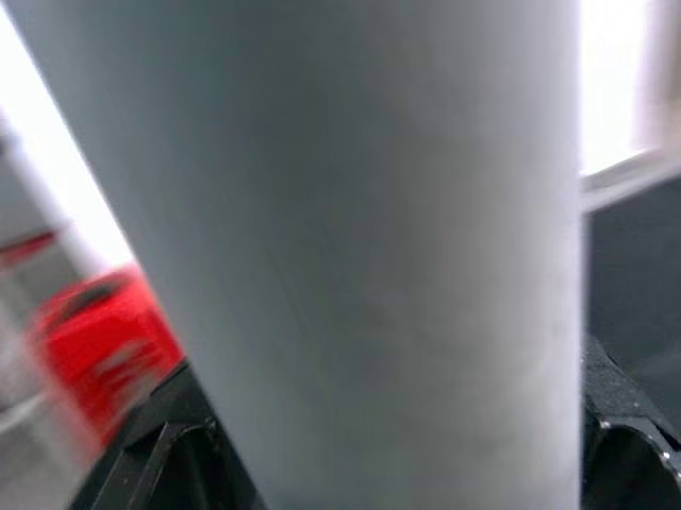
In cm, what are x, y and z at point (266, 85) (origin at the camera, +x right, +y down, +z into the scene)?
(-0.7, -1.5, 3.9)

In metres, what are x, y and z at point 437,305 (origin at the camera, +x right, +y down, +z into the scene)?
(0.010, 0.006, 0.045)

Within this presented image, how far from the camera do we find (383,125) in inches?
1.55

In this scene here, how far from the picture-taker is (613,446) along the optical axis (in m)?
0.06

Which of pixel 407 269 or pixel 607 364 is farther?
pixel 607 364

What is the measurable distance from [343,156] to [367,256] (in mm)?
10

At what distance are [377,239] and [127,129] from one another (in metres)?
0.03

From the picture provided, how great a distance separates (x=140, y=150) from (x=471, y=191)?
0.03 metres

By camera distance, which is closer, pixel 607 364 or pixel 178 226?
pixel 178 226

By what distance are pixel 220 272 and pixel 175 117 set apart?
1.6 centimetres

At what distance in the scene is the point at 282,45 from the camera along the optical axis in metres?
0.04

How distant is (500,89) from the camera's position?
0.04 m

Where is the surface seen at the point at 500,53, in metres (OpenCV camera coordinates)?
(0.015, -0.018, 0.039)

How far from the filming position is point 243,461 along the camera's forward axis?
0.07 m

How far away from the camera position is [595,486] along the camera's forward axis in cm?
6.3

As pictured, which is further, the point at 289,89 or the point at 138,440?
the point at 138,440

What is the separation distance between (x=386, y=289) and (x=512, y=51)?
0.03 meters

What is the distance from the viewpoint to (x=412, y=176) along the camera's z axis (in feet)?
0.13

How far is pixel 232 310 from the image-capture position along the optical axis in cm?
4.8

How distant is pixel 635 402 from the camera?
0.208ft

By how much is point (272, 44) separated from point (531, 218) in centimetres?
3.0
